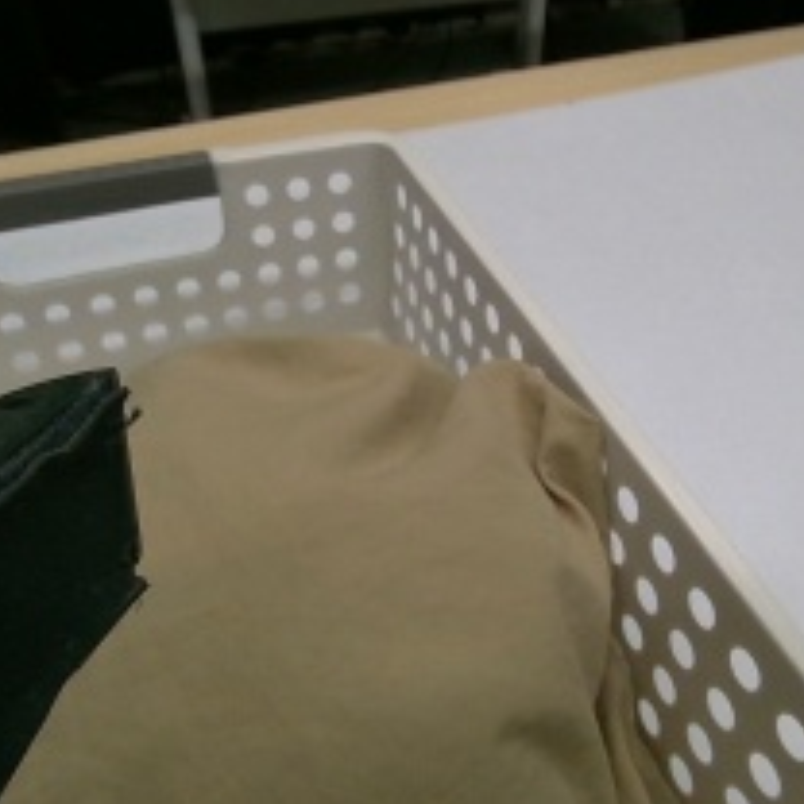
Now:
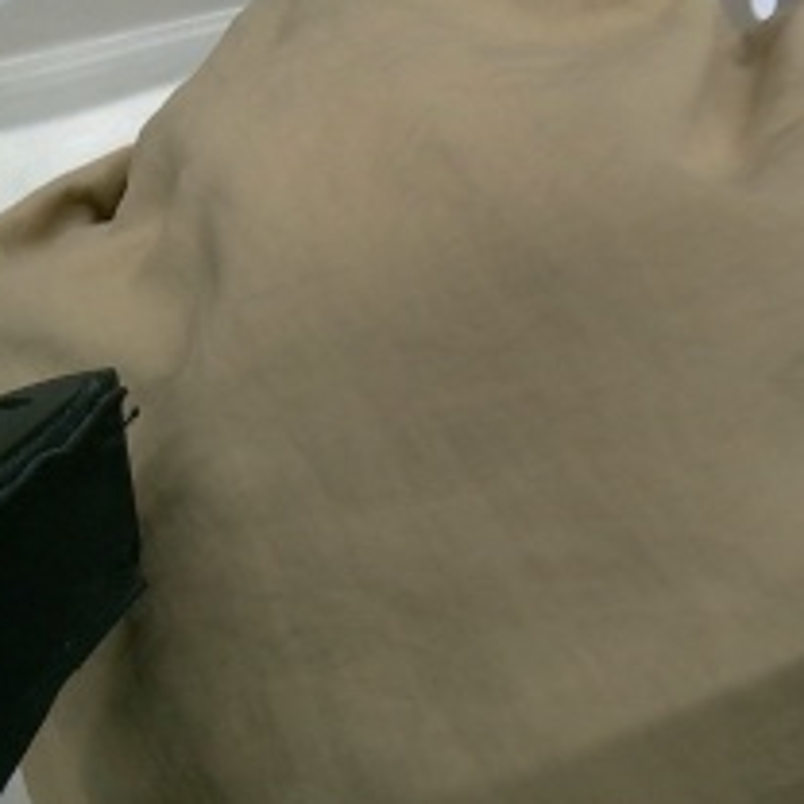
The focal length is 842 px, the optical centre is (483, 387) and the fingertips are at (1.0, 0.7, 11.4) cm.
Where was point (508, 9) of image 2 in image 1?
[276, 380]
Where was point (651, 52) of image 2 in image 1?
[355, 403]
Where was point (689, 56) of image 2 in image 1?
[374, 403]
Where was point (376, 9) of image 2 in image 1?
[183, 383]
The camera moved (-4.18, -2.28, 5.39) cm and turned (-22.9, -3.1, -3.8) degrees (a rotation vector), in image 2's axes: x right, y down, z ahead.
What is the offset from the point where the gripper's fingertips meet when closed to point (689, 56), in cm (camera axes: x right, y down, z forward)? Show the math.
In image 1: (374, 403)
Lens distortion: small
Without the rotation = (374, 403) rotated by (22.9, 3.1, 3.8) degrees = (425, 45)
Parallax in x = 425 - 689 = -264 px
Pixels from centre = 425 - 483 = -58 px
Depth = (focal length · move right - pixels from centre · move ahead) / parallax = (842 · (-4.18) - (-58) · 5.39) / (-264) = (-3519.56 - (-312.62)) / (-264) = -3206.94 / (-264) = 12.1 cm
Right of the camera = (x - centre x) · depth / focal length = (689 - 483) · 12.1 / 842 = 3.0 cm
Down from the camera = (y - centre y) · depth / focal length = (56 - 387) · 12.1 / 842 = -4.8 cm
Offset = (right, down, depth) - fingertips = (3.0, -4.8, 12.1) - (1.0, 0.7, 11.4) = (2.0, -5.5, 0.7) cm
Would closing now pinch that exact spot? no
